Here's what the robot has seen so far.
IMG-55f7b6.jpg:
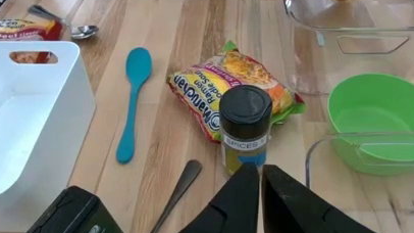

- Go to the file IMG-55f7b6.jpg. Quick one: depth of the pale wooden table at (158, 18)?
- 55.0 cm
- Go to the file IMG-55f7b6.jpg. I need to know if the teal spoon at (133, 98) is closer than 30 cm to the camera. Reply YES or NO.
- NO
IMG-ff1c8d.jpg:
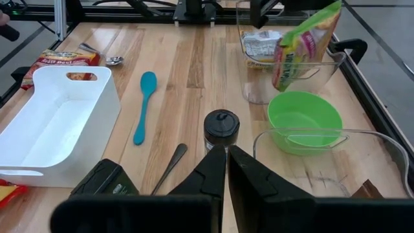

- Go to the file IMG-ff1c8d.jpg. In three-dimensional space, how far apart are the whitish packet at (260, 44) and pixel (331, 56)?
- 18.4 cm
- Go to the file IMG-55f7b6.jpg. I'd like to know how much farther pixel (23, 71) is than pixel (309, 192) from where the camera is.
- 33.6 cm
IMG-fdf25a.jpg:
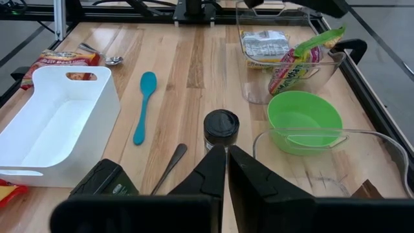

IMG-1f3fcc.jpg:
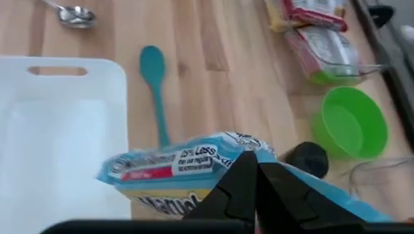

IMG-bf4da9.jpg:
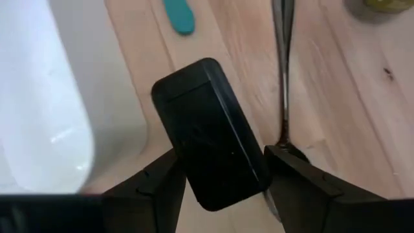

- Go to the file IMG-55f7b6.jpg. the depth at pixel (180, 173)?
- 35.6 cm
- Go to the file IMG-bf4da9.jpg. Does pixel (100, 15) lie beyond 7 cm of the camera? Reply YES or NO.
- YES
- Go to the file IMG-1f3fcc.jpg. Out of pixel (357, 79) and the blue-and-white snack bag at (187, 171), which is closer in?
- the blue-and-white snack bag at (187, 171)
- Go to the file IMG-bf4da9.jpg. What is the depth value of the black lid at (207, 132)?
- 8.0 cm
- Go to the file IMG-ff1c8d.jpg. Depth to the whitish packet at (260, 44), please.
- 50.3 cm
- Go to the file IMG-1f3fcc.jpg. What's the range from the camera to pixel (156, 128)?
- 37.9 cm
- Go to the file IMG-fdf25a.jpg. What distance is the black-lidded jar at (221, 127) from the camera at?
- 25.3 cm
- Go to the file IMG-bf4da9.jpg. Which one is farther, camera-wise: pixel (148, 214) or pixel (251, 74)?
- pixel (251, 74)
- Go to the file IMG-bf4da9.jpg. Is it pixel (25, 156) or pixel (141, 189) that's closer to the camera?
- pixel (141, 189)
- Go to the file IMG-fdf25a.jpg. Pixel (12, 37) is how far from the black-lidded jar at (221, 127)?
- 74.7 cm
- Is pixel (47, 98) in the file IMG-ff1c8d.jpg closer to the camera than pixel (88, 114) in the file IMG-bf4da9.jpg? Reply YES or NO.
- NO
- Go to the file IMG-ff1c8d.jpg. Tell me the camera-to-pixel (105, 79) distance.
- 38.0 cm
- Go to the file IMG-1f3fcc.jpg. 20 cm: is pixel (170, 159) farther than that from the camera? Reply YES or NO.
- NO
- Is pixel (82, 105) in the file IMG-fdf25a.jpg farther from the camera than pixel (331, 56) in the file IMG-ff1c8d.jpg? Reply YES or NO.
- NO
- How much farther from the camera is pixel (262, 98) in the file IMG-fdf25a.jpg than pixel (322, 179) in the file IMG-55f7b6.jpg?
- 9.8 cm
